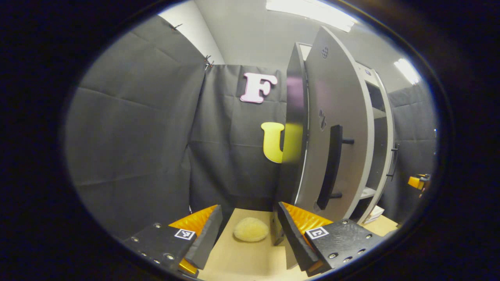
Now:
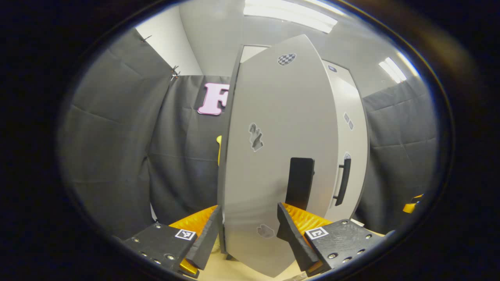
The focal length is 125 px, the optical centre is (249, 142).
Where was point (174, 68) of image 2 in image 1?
[206, 57]
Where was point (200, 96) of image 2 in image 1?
[241, 85]
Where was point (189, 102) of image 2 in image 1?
[230, 89]
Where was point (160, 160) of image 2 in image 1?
[203, 147]
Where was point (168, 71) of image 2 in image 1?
[201, 59]
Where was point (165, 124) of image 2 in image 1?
[207, 111]
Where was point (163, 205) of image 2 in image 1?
[203, 195]
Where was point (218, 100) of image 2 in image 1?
[260, 89]
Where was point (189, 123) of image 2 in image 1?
[232, 110]
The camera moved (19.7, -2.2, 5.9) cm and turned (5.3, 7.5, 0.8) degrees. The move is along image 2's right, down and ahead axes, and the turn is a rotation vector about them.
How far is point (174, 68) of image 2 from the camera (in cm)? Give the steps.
Match in image 1: (206, 57)
Lens distortion: too large to triangulate
Depth by eye ≈ 85.9 cm
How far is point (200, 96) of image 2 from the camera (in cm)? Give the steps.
Match in image 1: (241, 85)
Lens distortion: too large to triangulate
Depth by eye ≈ 88.6 cm
